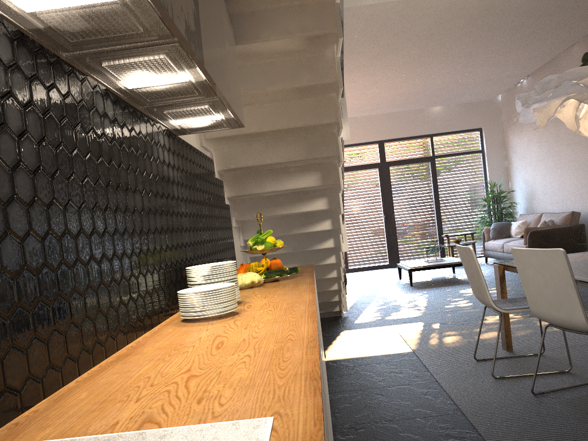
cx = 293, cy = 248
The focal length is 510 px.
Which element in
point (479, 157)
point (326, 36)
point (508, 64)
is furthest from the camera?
point (479, 157)

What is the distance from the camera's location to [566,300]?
270 cm

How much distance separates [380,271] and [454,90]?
13.0 ft

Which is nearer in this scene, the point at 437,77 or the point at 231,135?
the point at 231,135

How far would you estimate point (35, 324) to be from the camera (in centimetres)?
109

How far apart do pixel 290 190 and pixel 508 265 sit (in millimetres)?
1743

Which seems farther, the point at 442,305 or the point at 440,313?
the point at 442,305

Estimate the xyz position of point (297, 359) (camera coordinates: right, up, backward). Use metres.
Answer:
(0.01, -0.26, -1.17)

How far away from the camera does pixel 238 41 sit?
2.60 metres

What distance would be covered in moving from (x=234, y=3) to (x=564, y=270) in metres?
2.16

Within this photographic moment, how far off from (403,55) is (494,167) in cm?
516

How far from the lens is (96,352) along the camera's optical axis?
4.47 ft

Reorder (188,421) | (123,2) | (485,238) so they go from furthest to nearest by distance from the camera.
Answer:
(485,238), (123,2), (188,421)

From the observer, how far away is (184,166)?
2614mm

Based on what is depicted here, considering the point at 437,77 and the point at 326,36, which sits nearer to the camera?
the point at 326,36

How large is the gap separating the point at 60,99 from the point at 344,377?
10.1 ft

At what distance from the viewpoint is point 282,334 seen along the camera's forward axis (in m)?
1.47

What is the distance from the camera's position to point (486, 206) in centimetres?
1050

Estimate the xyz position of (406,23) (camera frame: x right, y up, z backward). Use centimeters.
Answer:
(132, 266, -600)

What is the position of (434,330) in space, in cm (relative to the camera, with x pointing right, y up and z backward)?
(140, -81, -505)

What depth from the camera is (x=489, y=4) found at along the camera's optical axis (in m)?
5.74

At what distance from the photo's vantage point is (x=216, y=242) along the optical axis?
10.6 feet

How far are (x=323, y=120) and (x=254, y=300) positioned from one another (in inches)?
55.9
